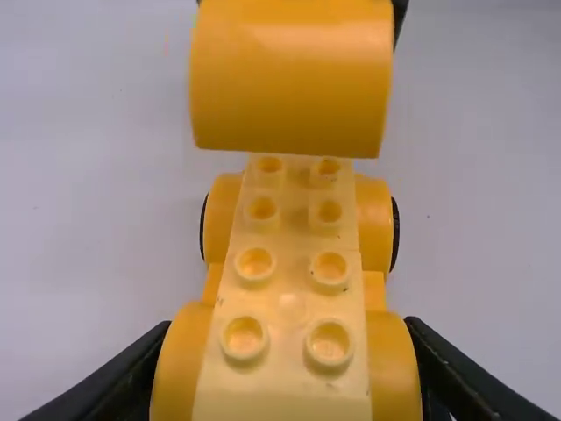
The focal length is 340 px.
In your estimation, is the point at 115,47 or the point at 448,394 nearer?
the point at 448,394

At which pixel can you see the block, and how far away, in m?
(289, 79), 0.055 m

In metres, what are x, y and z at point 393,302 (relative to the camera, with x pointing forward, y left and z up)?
(0.116, -0.036, -0.030)

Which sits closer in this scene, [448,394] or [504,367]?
[448,394]

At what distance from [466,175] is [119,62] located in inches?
8.87

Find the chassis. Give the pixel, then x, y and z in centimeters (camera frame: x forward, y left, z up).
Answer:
(289, 299), at (7.5, 0.0, -1.9)

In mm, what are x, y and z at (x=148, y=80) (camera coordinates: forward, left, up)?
(214, 88, 84)

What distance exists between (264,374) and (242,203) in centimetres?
4.4

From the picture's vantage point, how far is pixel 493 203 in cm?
14.4

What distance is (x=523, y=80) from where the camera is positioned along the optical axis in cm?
20.8

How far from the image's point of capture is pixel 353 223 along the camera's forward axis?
89 millimetres

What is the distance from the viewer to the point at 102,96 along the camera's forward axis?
202 millimetres

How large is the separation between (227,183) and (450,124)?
13.1 cm

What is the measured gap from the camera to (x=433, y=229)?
136 millimetres

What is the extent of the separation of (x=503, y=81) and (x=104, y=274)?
24.0 cm

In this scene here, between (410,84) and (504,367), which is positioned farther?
(410,84)

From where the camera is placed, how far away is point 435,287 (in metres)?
0.119

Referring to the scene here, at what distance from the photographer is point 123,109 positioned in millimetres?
193

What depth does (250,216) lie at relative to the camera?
0.290ft
